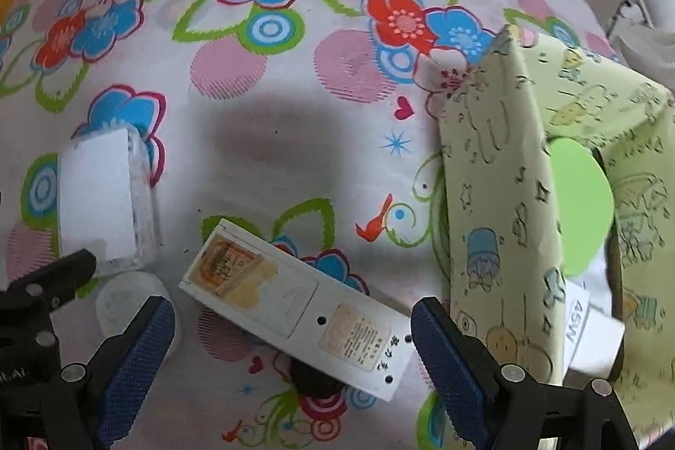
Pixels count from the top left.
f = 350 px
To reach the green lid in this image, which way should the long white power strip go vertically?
up
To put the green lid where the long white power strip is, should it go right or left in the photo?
left
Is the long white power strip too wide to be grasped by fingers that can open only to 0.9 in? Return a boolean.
true
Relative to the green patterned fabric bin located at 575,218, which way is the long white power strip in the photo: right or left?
left
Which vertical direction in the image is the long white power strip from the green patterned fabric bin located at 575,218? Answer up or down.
down
